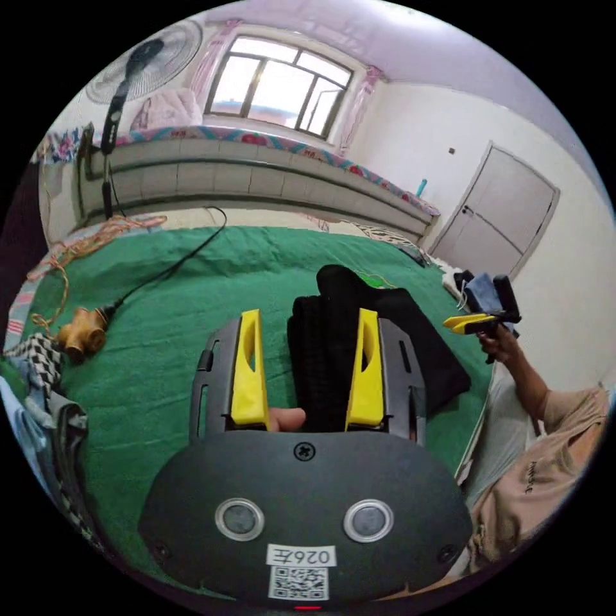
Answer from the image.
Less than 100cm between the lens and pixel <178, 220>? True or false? true
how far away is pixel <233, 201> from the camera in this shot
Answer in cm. That's 102.8cm.
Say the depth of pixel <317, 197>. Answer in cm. Its depth is about 127.0cm.
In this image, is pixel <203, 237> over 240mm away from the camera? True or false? true
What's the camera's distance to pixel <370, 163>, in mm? Somewhere near 2550mm.
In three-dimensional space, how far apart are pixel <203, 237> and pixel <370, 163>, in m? My estimate is 3.637m.
